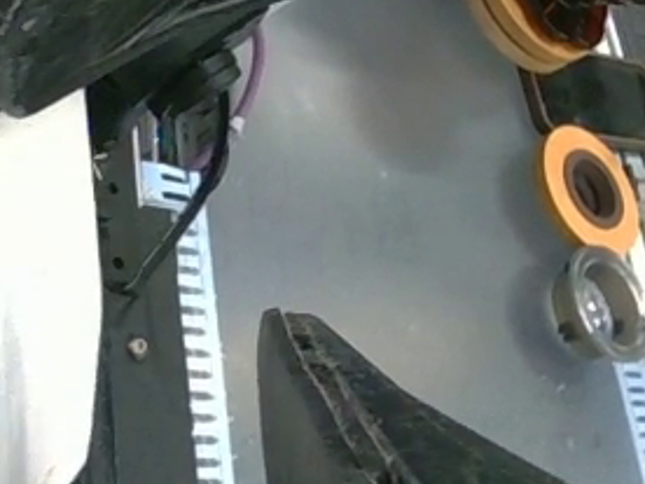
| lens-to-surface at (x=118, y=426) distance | 46.8 centimeters. |
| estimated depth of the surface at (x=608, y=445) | 71.1 centimeters. |
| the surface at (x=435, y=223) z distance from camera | 67.4 centimeters. |
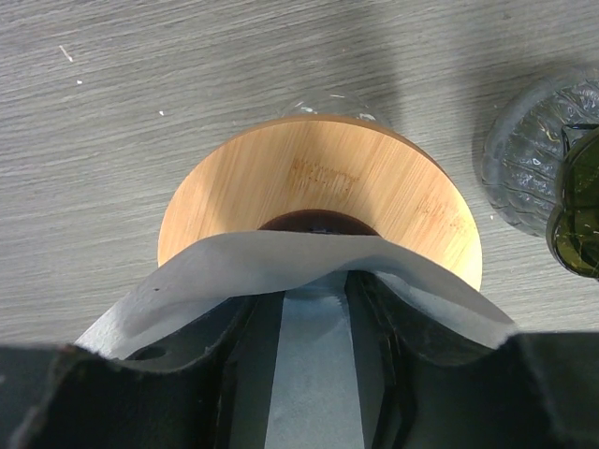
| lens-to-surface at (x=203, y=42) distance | 25.5 centimeters. |
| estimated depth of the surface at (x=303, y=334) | 13.6 centimeters. |
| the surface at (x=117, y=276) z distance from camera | 34.1 centimeters. |
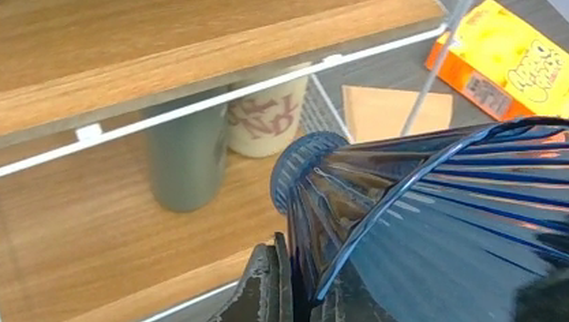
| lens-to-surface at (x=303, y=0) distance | 31.0 centimeters. |
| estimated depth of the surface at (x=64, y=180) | 50.6 centimeters. |
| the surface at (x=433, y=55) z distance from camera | 61.9 centimeters. |
